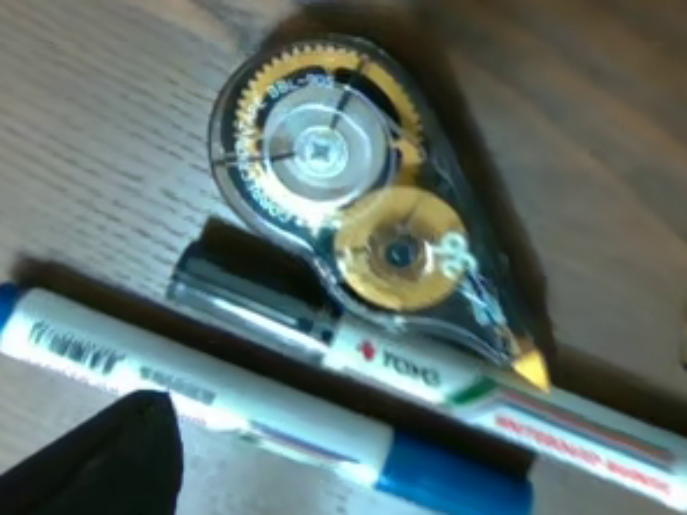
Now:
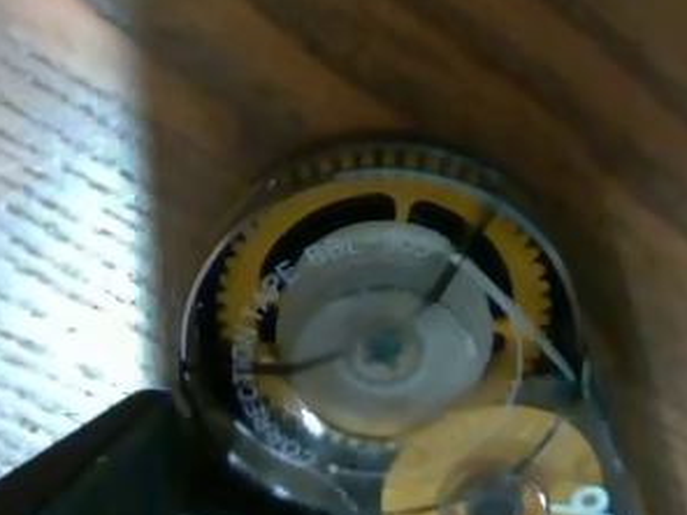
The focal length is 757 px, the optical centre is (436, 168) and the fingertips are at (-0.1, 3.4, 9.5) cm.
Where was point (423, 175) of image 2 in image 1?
[339, 51]
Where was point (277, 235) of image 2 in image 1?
[265, 89]
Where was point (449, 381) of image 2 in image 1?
[362, 170]
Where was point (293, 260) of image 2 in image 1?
[270, 101]
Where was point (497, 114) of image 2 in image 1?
[380, 17]
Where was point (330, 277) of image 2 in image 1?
[287, 111]
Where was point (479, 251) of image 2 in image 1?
[379, 99]
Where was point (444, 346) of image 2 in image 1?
[356, 148]
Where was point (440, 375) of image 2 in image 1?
[356, 166]
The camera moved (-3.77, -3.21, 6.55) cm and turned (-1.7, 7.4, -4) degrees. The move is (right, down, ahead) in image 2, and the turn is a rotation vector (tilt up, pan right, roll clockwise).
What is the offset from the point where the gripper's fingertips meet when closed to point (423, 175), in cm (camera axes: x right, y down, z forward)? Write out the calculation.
Same point in image 1: (339, 51)
Lens distortion: small
Without the rotation = (339, 51) rotated by (1.7, -7.4, 4) degrees = (246, 15)
Shift in x = 246 - 423 = -177 px
Pixels from centre = 246 - 436 = -190 px
Depth = (focal length · move right - pixels from centre · move ahead) / shift = (757 · (-3.77) - (-190) · 6.55) / (-177) = (-2853.89 - (-1244.5)) / (-177) = -1609.39 / (-177) = 9.1 cm
Right of the camera = (x - centre x) · depth / focal length = (423 - 436) · 9.1 / 757 = -0.2 cm
Down from the camera = (y - centre y) · depth / focal length = (175 - 168) · 9.1 / 757 = 0.1 cm
From the fingertips = (right, down, depth) - fingertips = (-0.2, 0.1, 9.1) - (-0.1, 3.4, 9.5) = (-0.1, -3.3, -0.4) cm
If I closed now, would that point be between the fingertips? no
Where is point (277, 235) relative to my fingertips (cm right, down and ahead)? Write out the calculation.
Same point in image 1: (265, 89)
Lens distortion: small
Without the rotation = (265, 89) rotated by (1.7, -7.4, 4) degrees = (165, 47)
Shift in y = 47 - 235 = -188 px
Pixels from centre = 47 - 168 = -121 px
Depth = (focal length · move down - pixels from centre · move ahead) / shift = (757 · (-3.21) - (-121) · 6.55) / (-188) = (-2429.97 - (-792.55)) / (-188) = -1637.42 / (-188) = 8.7 cm
Right of the camera = (x - centre x) · depth / focal length = (277 - 436) · 8.7 / 757 = -1.8 cm
Down from the camera = (y - centre y) · depth / focal length = (235 - 168) · 8.7 / 757 = 0.8 cm
From the fingertips = (right, down, depth) - fingertips = (-1.8, 0.8, 8.7) - (-0.1, 3.4, 9.5) = (-1.7, -2.6, -0.8) cm
If I closed now, would that point be between the fingertips? no
